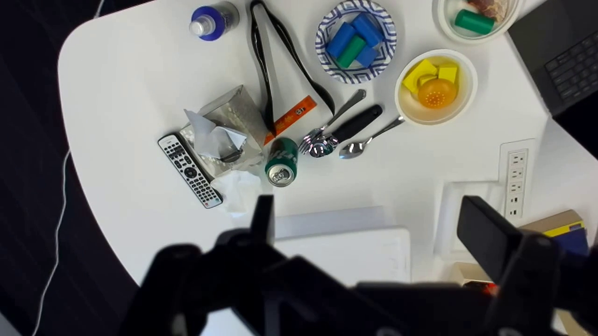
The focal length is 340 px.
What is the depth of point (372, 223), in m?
0.847
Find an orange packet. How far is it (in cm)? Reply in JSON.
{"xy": [306, 105], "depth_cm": 74.1}
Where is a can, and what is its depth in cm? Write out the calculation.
Location: (281, 166)
Opposite edges: (267, 161), (296, 163)
Size in pixels = √((296 - 267)² + (163 - 161)²) = 29 px
Real size ≈ 6.2 cm
Distance = focal length × real size / size in pixels = 340 × 6.2 / 29 = 72.7 cm
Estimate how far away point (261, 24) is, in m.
0.668
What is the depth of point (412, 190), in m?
0.842
